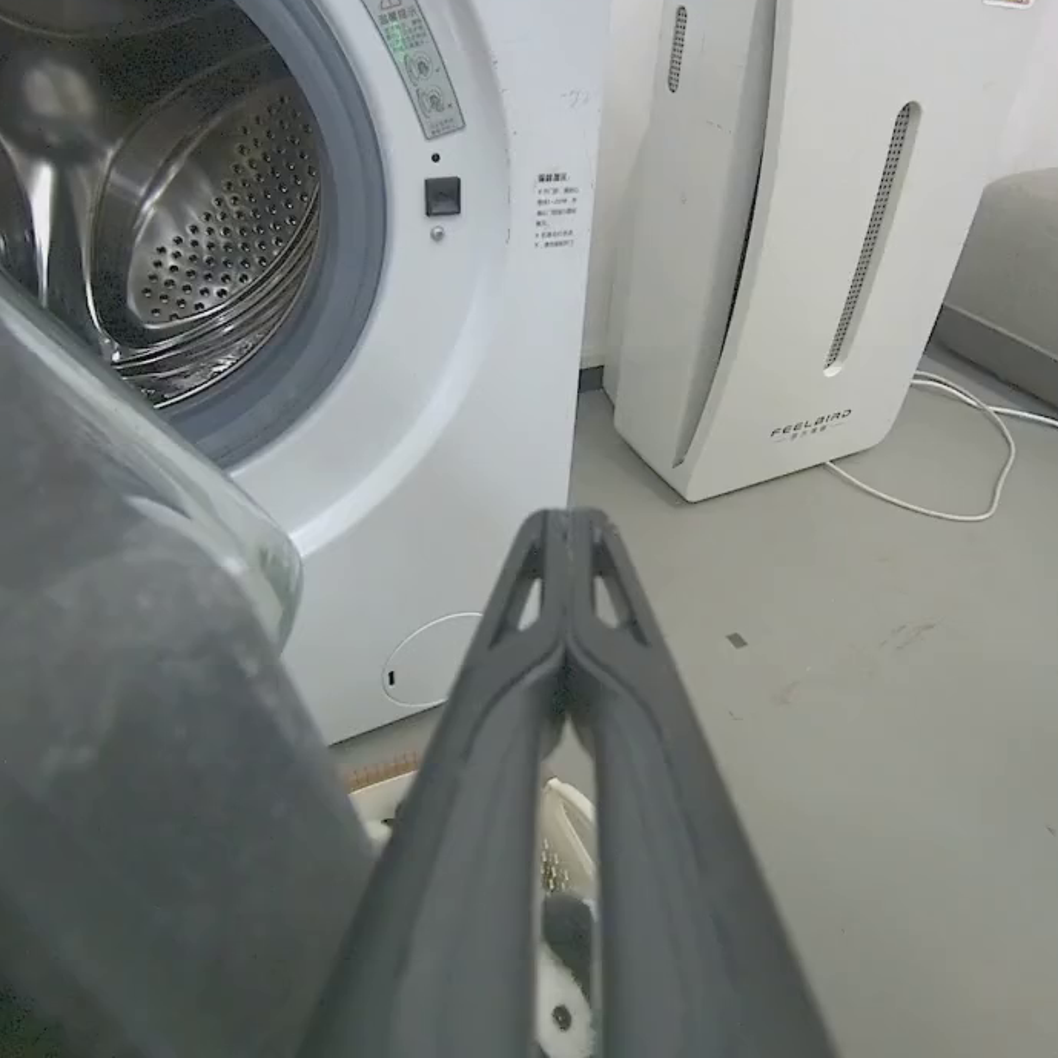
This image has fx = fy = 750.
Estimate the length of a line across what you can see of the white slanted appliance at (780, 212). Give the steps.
Physical size ~ 41.5 cm
Endpoints: (631, 187), (962, 244)
Size in pixels = sqrt((962 - 631)**2 + (244 - 187)**2) = 336 px
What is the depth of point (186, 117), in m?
0.676
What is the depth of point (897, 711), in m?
0.773
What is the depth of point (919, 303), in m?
0.966
